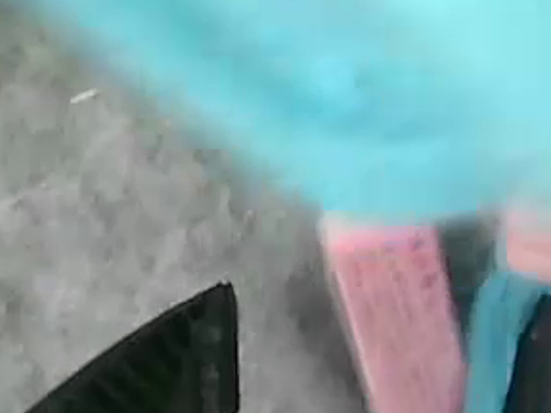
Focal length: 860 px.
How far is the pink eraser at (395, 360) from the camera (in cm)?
13.4
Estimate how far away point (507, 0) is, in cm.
13.4
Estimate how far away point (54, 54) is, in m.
0.13
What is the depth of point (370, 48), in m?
0.13
